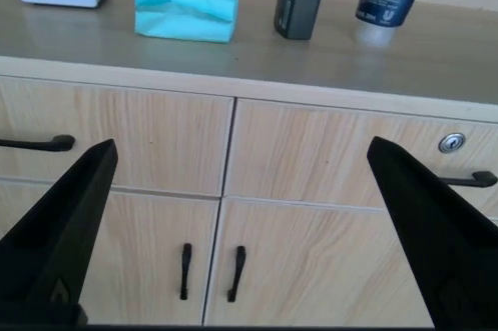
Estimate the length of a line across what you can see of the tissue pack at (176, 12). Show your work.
Real size: about 10.5 cm
Endpoints: (135, 12), (236, 12)
Size in the image = 236 - 135 = 101 px
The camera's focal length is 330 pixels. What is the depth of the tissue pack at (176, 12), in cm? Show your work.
Depth = focal length * real size / size in the image = 330 * 10.5 / 101 = 34.3 cm
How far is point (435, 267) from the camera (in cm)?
8.8
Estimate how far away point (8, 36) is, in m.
0.32
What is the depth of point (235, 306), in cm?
55.8
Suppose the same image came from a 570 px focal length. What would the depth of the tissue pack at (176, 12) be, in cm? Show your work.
Depth = focal length * real size / size in the image = 570 * 10.5 / 101 = 59.3 cm
